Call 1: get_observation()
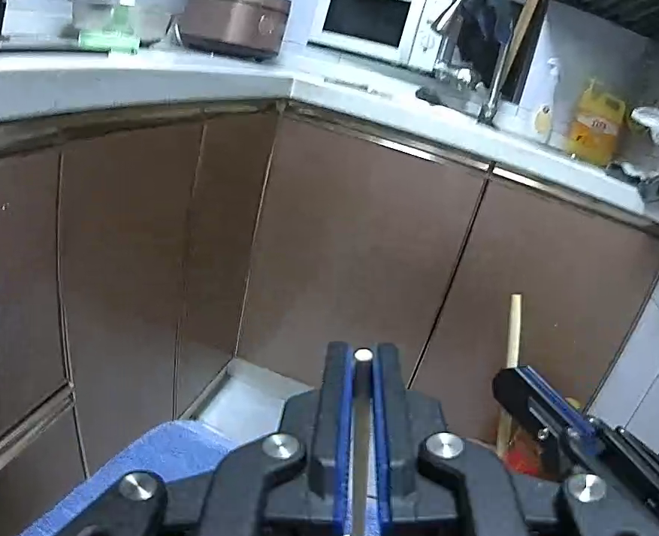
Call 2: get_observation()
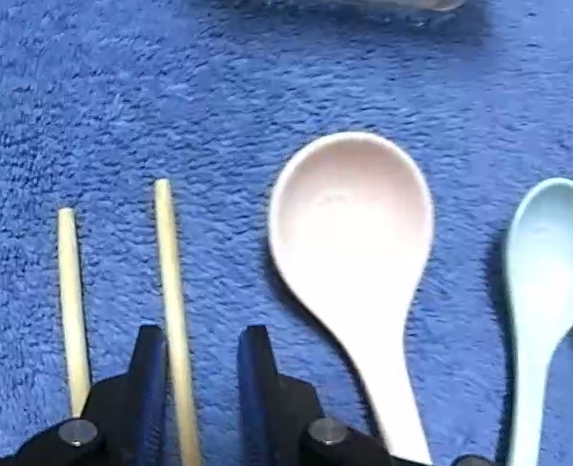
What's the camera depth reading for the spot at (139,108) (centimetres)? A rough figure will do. 15
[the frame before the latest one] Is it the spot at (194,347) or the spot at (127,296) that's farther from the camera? spot at (194,347)
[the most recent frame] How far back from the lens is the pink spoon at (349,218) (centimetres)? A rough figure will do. 13
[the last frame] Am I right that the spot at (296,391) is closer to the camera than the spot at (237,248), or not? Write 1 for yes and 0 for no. 1
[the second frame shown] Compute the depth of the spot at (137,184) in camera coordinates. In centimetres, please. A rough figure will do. 14
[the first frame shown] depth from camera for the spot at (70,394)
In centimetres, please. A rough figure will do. 52
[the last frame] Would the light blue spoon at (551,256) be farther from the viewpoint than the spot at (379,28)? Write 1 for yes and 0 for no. 0
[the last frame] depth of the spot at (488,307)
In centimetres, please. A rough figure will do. 15
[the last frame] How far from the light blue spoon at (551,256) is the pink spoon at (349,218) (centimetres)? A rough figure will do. 8
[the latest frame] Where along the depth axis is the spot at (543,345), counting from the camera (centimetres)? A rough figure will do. 15
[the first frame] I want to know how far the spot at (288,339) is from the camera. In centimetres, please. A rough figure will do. 114
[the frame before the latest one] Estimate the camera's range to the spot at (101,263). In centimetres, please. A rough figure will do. 52
